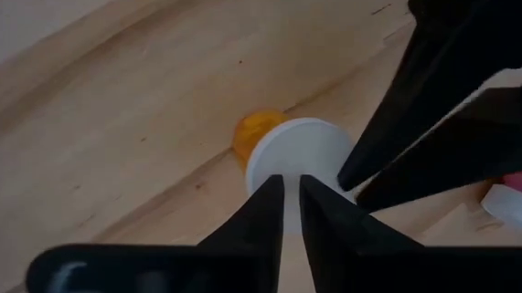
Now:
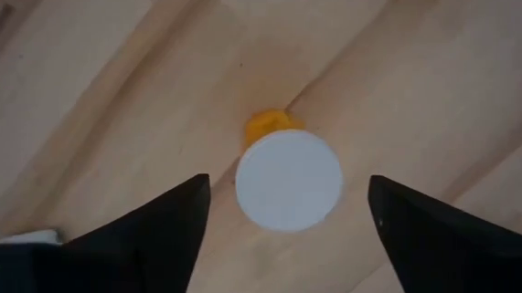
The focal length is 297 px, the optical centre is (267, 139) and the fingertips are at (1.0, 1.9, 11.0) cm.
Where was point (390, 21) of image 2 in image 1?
[385, 62]
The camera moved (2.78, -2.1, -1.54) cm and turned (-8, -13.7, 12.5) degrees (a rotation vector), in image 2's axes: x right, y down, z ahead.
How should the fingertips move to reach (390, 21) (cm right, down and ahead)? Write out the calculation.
Same point in image 1: (385, 62)
Lens distortion: small
Without the rotation = (385, 62) rotated by (8, 13.7, -12.5) degrees = (458, -36)
Parallax in x = 458 - 390 = 68 px
Pixels from centre = 458 - 267 = 191 px
Depth = (focal length * move right - pixels from centre * move ahead) / parallax = (297 * 2.78 - 191 * (-1.54)) / 68 = (825.66 - (-294.14)) / 68 = 1119.8 / 68 = 16.5 cm
Right of the camera = (x - centre x) * depth / focal length = (390 - 267) * 16.5 / 297 = 6.8 cm
Down from the camera = (y - centre y) * depth / focal length = (21 - 139) * 16.5 / 297 = -6.6 cm
Offset = (right, down, depth) - fingertips = (6.8, -6.6, 16.5) - (1.0, 1.9, 11.0) = (5.8, -8.5, 5.5) cm
Would the fingertips close on that exact spot? no
